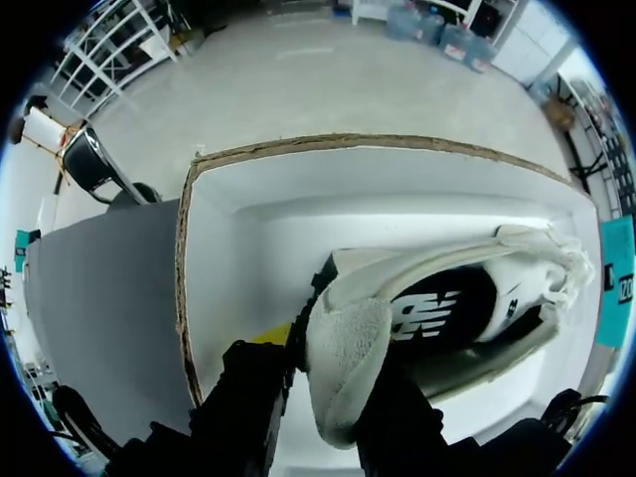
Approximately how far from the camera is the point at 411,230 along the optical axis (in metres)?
0.159

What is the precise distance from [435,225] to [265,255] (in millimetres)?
142

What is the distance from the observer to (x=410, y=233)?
159 mm

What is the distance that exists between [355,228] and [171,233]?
175mm

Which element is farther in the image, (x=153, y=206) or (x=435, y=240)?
(x=153, y=206)

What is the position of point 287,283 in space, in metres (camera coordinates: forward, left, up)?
(0.157, 0.024, -0.030)

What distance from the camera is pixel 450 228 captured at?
157 mm

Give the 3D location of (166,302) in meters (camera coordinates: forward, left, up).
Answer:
(0.163, 0.152, -0.058)

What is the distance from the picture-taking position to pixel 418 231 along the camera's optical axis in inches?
6.24

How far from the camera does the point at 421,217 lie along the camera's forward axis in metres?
0.159

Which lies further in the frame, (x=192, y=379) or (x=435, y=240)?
(x=435, y=240)

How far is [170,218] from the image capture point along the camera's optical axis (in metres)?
0.173

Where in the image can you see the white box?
(259, 213)

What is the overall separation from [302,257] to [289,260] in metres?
0.010

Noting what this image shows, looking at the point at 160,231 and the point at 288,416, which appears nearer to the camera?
the point at 288,416

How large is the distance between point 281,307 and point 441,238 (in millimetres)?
143

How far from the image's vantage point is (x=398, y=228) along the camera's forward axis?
16.0cm

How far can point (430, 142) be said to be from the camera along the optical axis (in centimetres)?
6.9
